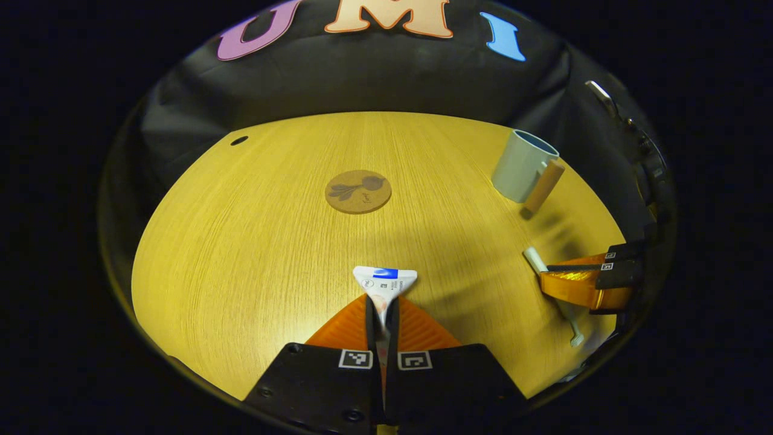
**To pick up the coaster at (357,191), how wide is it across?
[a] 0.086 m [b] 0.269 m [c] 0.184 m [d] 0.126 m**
a

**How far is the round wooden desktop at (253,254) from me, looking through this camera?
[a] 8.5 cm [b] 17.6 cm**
b

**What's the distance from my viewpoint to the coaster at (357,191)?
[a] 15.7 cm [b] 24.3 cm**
b

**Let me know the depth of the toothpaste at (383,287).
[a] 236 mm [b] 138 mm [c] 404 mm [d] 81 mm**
b

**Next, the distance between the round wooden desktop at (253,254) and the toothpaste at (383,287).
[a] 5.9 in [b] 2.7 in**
a

